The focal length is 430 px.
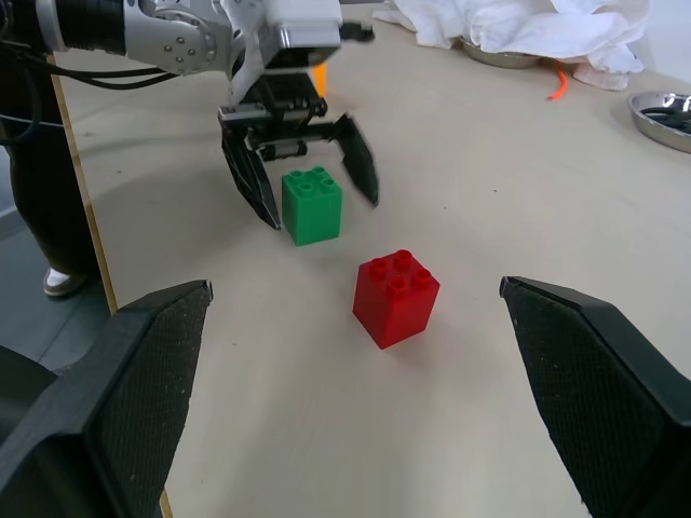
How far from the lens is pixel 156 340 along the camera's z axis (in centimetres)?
7.2

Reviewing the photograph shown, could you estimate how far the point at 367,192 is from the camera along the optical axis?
1.004ft

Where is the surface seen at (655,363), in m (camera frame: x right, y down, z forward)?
(0.048, 0.016, 0.063)

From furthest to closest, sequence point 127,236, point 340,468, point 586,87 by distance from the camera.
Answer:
point 586,87 → point 127,236 → point 340,468

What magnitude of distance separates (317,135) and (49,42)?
183 millimetres

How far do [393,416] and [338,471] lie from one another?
37 mm

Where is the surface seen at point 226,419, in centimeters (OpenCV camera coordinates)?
(-5.0, 7.4, 19.1)

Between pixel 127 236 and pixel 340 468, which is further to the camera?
pixel 127 236

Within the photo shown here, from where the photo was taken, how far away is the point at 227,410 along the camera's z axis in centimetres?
19.5

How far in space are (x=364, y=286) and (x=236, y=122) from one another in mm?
139

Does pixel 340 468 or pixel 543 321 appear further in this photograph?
pixel 340 468

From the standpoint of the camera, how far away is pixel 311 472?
0.176 m

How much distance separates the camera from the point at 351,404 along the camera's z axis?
0.202m

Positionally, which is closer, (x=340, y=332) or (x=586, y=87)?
(x=340, y=332)

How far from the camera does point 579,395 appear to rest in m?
0.072

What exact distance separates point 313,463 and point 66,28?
29.6cm

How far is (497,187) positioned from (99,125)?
0.360m

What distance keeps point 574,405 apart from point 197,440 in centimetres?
15.9

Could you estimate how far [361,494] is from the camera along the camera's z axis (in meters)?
0.171

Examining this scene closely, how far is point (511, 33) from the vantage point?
610 mm

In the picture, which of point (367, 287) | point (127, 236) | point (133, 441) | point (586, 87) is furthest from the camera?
point (586, 87)

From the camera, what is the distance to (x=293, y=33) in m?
0.226

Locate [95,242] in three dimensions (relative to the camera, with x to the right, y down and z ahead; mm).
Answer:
(-156, -8, 276)
